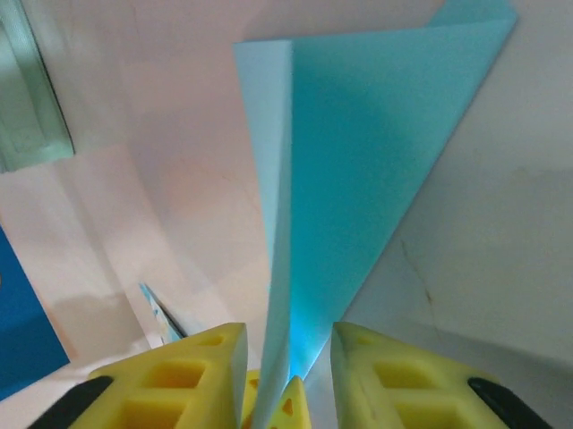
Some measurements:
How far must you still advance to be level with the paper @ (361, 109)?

Around 2.5 centimeters forward.

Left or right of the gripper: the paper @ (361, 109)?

The paper @ (361, 109)? right.

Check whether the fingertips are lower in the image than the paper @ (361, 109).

Yes.

